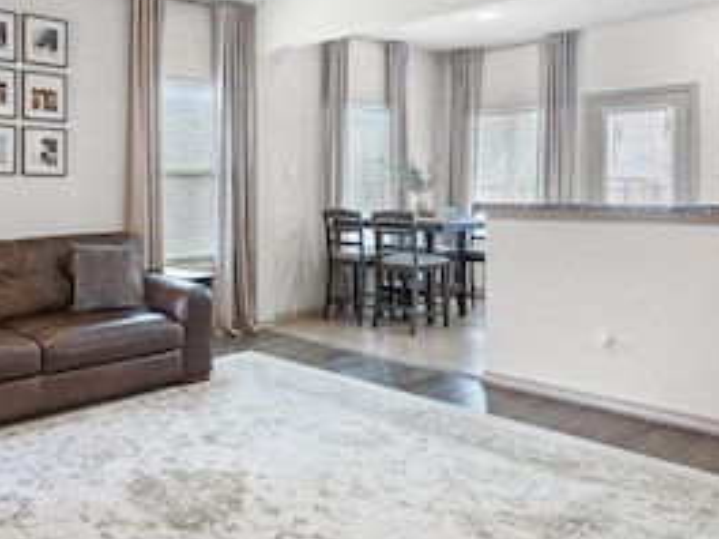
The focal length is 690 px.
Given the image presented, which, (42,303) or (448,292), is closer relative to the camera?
(42,303)

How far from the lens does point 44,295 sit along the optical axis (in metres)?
3.90

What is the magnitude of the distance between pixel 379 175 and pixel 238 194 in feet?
7.56

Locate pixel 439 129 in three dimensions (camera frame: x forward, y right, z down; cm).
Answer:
(823, 83, -166)

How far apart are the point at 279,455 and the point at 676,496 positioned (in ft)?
4.91

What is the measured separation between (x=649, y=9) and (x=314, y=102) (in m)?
2.96

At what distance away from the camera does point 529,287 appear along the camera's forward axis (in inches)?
173

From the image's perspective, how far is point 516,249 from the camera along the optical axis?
4424 mm

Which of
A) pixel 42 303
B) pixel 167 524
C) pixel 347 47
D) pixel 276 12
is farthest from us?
pixel 347 47

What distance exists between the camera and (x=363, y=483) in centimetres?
288

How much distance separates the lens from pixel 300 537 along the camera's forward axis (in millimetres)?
2412

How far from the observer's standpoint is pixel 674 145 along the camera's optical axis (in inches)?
272

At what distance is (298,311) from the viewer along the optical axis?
639 cm

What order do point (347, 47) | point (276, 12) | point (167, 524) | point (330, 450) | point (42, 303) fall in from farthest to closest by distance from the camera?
point (347, 47) > point (276, 12) > point (42, 303) > point (330, 450) > point (167, 524)

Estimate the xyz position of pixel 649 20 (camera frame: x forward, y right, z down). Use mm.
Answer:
(6849, 2553, -2336)

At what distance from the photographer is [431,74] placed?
804 centimetres

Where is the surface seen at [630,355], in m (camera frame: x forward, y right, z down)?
(4.08, 1.33, 0.41)

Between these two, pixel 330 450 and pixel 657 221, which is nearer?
pixel 330 450

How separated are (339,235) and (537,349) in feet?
7.87

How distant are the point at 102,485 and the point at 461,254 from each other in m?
4.64

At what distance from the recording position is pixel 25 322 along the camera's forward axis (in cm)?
359

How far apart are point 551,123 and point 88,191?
4760mm

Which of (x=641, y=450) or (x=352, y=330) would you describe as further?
(x=352, y=330)
